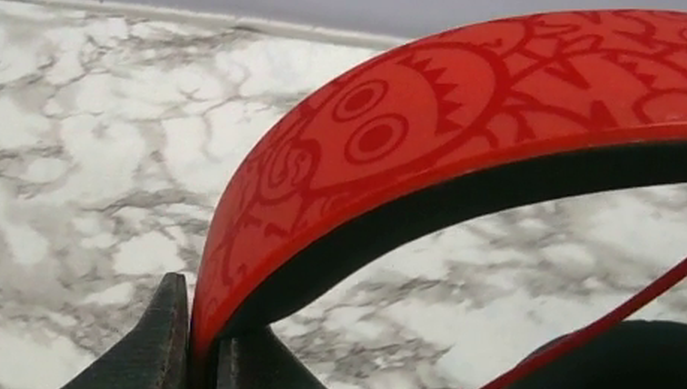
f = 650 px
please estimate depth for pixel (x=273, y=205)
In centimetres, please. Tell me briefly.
Pixel (x=273, y=205) is at a depth of 9.9 cm.
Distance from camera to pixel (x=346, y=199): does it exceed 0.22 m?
No.
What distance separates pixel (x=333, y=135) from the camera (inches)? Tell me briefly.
Looking through the camera, pixel (x=333, y=135) is about 3.9 in away.
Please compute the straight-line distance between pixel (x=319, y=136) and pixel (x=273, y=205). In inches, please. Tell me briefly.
Straight-line distance, pixel (x=319, y=136) to pixel (x=273, y=205): 0.5 in.
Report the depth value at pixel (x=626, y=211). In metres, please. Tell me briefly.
Seen from the camera, pixel (x=626, y=211) lies at a depth of 0.593 m.
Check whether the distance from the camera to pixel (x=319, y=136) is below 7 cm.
No.
